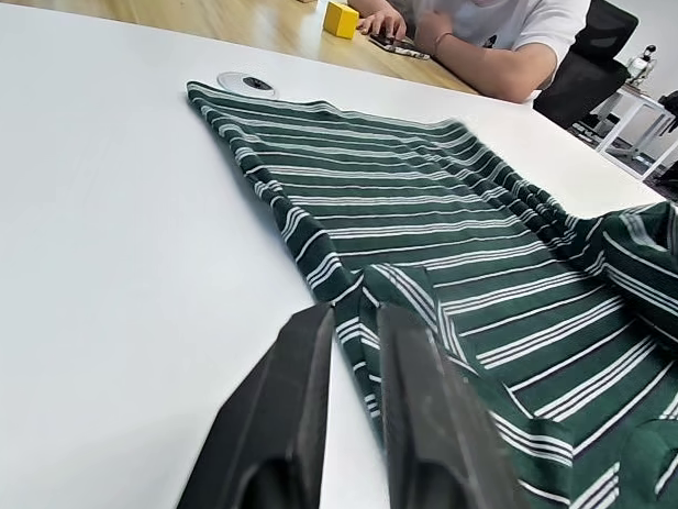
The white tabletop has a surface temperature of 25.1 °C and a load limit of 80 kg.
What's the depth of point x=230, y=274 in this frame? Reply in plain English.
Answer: Roughly 18.1cm.
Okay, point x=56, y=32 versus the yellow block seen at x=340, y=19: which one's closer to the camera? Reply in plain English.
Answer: Point x=56, y=32, I think.
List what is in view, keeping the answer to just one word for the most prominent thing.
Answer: Fabric
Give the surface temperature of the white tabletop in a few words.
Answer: 25.1 °C
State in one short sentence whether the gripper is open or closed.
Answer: The gripper is partly open.
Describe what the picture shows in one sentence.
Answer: A dark green fabric item with white stripes lies spread on a white table in front of two dark gripper fingers, while a person in a white top sits in the background.
